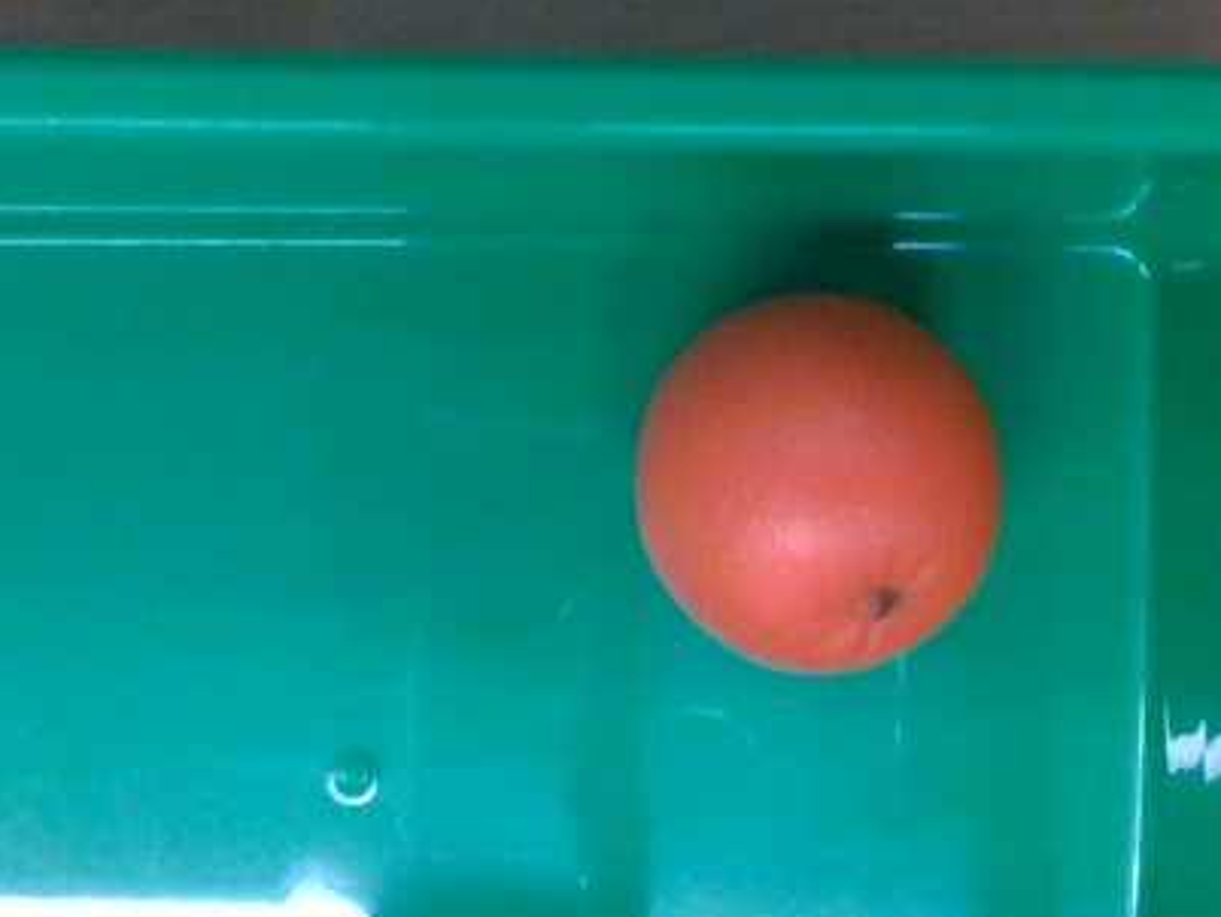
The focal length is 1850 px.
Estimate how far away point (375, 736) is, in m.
0.396
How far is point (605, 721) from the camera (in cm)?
39.9
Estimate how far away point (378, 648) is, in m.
0.394
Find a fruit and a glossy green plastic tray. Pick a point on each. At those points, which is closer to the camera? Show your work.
Fruit: at (818, 478), depth: about 33.0 cm
Glossy green plastic tray: at (192, 623), depth: about 39.1 cm
Depths: 33.0 < 39.1
Closer: fruit
